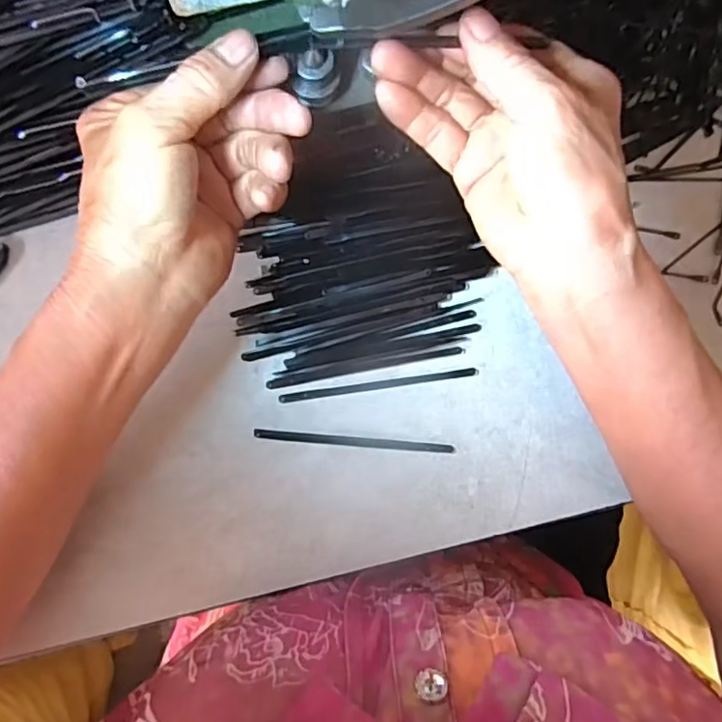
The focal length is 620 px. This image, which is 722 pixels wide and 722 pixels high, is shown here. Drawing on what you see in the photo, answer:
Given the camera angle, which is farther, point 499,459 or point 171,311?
point 499,459

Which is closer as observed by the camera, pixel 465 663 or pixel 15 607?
pixel 465 663

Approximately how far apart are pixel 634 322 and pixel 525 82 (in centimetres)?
10.2

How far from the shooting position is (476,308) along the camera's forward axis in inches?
12.69

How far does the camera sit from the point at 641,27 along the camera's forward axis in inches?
12.55

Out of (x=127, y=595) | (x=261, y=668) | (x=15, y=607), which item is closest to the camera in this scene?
(x=261, y=668)

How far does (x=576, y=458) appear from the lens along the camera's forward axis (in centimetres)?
31.9

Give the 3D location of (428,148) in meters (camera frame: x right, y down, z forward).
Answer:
(0.030, -0.094, 0.278)

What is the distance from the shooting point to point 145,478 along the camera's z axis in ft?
1.015

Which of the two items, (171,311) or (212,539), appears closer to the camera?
(171,311)

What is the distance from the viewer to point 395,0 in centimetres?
23.3

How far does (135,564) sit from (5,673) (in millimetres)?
743

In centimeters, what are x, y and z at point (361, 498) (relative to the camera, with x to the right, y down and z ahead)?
(0.0, 7.1, 31.2)

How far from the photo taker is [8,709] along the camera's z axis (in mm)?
839

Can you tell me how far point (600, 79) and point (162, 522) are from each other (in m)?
0.280

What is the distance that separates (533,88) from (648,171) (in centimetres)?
12.8

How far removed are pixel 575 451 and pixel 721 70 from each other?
217mm

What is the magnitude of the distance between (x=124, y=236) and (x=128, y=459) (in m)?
0.132

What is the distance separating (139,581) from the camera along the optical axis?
30.2cm

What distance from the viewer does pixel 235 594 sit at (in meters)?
0.304

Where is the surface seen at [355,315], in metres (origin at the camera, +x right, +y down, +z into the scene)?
(-0.003, -0.023, 0.315)

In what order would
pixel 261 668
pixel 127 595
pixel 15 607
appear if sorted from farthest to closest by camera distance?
pixel 127 595 → pixel 15 607 → pixel 261 668

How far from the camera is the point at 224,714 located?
21.4cm
